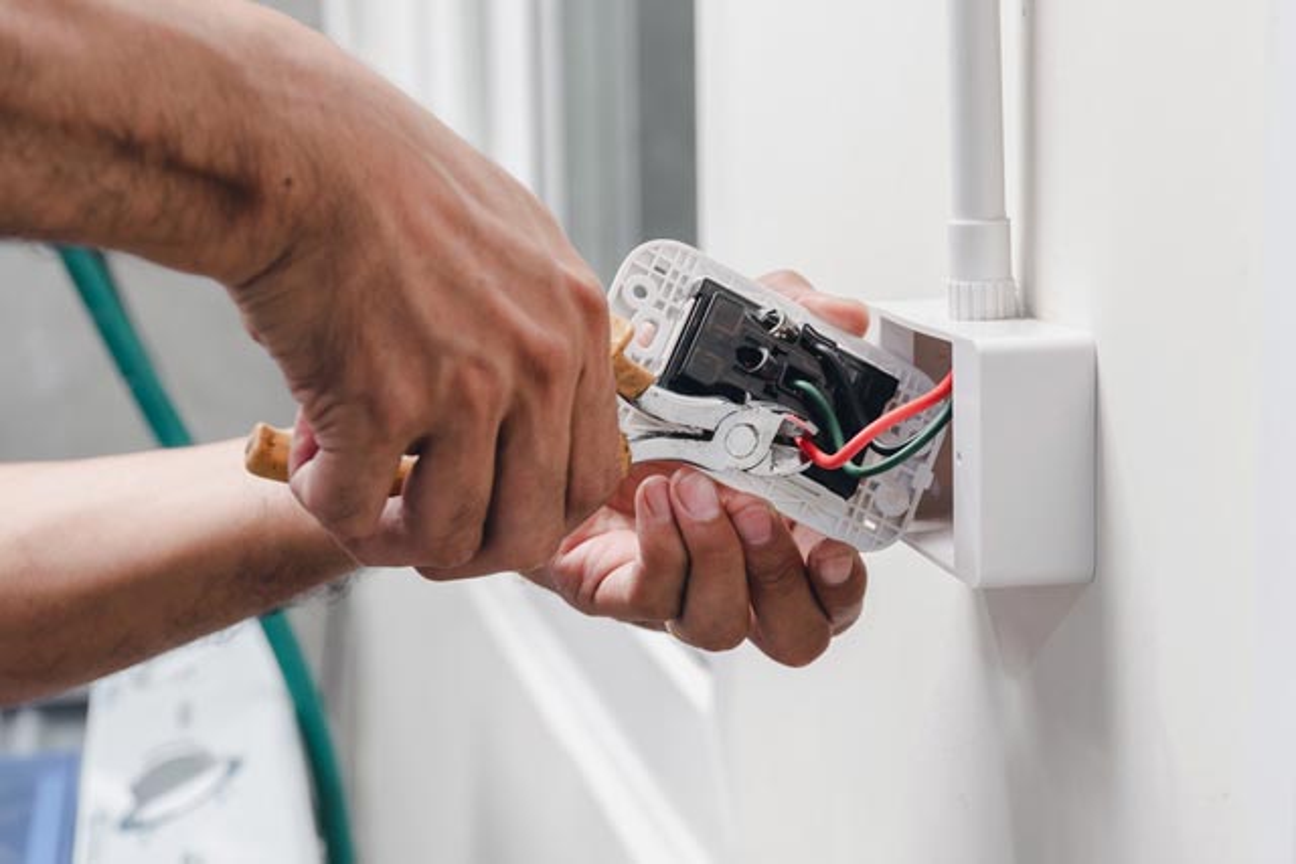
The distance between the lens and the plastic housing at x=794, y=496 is 74 centimeters.
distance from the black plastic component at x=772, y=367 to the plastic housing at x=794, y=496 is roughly 4 centimeters
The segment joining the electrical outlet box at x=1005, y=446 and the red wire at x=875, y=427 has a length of 5 centimeters.
